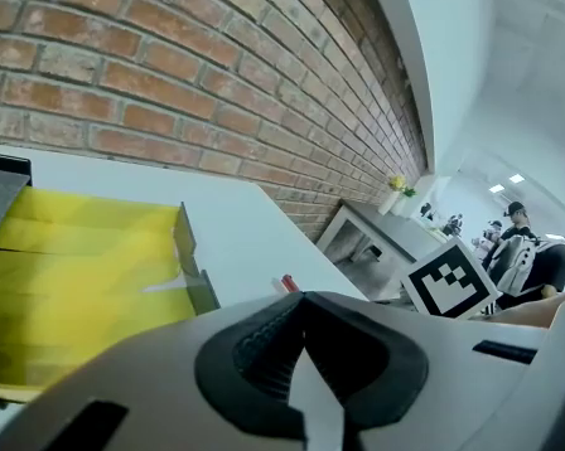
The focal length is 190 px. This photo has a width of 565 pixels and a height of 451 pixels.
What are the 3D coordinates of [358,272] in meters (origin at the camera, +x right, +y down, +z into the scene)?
(0.911, 0.590, 2.190)

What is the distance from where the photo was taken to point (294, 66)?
378mm

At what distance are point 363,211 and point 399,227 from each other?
1.201 ft

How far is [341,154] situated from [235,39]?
0.593m

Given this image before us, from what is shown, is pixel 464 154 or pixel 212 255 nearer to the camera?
pixel 212 255

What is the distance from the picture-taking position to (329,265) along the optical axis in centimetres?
40.1

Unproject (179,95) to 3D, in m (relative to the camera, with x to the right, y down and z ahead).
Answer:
(-0.208, -0.248, 0.301)

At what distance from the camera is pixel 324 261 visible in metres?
0.403

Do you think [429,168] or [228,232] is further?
[429,168]

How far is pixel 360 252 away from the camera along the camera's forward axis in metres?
2.323

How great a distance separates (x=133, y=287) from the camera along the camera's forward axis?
0.173 meters

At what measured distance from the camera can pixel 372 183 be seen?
1.166 m

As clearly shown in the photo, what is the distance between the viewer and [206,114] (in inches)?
14.06

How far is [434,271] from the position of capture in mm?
131

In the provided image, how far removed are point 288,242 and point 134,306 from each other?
28.9 centimetres

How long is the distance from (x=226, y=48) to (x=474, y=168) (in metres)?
5.037

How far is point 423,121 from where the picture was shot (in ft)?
2.952

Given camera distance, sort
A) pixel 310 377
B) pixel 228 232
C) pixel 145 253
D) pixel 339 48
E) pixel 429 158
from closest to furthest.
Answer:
pixel 310 377 → pixel 145 253 → pixel 228 232 → pixel 339 48 → pixel 429 158

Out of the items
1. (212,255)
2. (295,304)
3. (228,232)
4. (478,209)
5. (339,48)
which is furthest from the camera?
(478,209)

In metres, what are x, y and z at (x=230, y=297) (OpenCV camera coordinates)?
(-0.065, 0.090, 0.231)

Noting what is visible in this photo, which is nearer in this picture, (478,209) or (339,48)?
(339,48)

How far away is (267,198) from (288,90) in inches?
11.78

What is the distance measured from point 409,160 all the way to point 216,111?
1.656m
